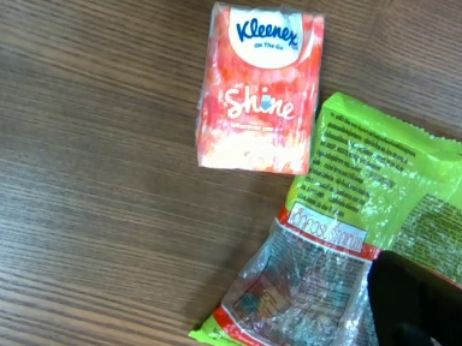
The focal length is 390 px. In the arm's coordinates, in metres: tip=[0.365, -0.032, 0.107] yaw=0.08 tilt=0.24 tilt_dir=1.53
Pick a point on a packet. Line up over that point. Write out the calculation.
Packet: pixel (265, 42)
Where the gripper would land: (168, 149)
Error right in the image: about 0.042 m
Error up in the image: about 0.056 m
Image right, in the arm's axes = (cos(yaw), sin(yaw)) = (cos(0.08), sin(0.08)) = (0.997, 0.080)
Image up, in the arm's axes = (-sin(yaw), cos(yaw)) = (-0.080, 0.997)
Move = error right * image right + error up * image up = 0.042 * (0.997, 0.080) + 0.056 * (-0.080, 0.997) = (0.037, 0.059) m
Goal = tip + move = (0.365, -0.032) + (0.037, 0.059) = (0.402, 0.027) m
Distance to move = sqrt(0.037^2 + 0.059^2) = 0.070 m
Lined up before moving (within 0.02 m)? 0.070 >= 0.02, so no
